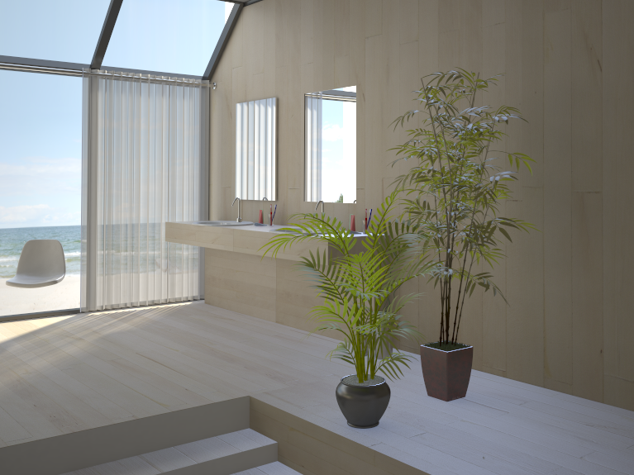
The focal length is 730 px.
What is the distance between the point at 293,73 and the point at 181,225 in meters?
1.66

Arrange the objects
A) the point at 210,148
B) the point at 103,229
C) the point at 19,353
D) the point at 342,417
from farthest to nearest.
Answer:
the point at 210,148 → the point at 103,229 → the point at 19,353 → the point at 342,417

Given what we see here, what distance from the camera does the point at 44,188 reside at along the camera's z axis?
1586 centimetres

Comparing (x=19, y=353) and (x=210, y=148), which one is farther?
(x=210, y=148)

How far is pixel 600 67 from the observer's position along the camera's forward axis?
12.1 ft

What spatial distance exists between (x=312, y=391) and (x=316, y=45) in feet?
9.24

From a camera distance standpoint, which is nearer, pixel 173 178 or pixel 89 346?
pixel 89 346

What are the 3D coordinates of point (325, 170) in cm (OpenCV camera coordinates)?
(6, -52, 563)

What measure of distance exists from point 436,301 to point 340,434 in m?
1.56

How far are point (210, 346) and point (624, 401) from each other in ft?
8.91

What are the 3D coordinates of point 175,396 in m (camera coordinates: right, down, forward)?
(-0.75, 0.83, 4.01)

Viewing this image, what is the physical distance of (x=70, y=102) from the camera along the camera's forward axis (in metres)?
15.9

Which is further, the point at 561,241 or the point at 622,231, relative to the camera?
the point at 561,241

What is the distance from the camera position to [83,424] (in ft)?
11.7

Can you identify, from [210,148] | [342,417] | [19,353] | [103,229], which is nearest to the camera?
[342,417]

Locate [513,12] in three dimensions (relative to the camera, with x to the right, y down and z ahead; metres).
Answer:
(1.14, -1.30, 4.10)

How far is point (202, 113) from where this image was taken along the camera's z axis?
693cm

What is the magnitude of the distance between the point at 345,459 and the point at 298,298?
245 centimetres

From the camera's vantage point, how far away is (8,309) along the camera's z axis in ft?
51.8

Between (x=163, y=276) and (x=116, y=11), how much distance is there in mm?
2383

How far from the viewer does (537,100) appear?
401cm

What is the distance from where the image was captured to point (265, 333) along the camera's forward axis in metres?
5.61

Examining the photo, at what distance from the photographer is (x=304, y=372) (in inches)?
176
